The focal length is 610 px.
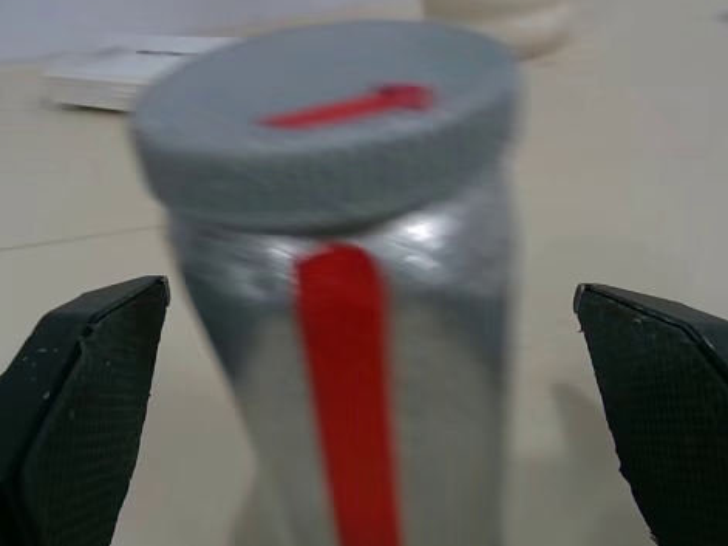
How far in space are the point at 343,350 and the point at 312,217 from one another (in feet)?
0.049

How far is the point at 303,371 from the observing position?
67 mm

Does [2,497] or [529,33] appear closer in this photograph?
[2,497]

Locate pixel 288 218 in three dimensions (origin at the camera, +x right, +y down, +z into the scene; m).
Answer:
(-0.008, -0.006, 0.063)

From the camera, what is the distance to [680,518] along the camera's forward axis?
7.5cm

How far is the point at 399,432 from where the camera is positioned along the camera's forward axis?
7.3 centimetres

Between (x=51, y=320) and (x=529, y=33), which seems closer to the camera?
(x=51, y=320)

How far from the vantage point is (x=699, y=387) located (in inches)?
2.83

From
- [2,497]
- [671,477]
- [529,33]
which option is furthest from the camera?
[529,33]

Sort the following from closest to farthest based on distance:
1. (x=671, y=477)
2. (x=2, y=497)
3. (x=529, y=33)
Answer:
(x=2, y=497) < (x=671, y=477) < (x=529, y=33)

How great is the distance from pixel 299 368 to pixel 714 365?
47 millimetres

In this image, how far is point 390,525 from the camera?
8.7 cm

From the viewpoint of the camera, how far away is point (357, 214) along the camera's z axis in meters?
0.060

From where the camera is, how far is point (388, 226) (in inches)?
2.50

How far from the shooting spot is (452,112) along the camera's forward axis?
6.6 cm

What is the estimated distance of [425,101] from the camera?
6.6cm

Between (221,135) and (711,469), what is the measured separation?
0.213 ft

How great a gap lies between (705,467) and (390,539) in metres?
0.042

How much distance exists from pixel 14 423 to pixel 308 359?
30mm

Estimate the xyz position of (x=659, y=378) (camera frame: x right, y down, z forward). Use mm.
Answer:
(38, 13, 80)

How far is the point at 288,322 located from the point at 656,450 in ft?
0.167

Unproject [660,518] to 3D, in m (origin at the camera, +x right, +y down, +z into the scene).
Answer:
(0.038, 0.031, 0.079)

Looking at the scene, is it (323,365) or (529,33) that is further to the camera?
(529,33)
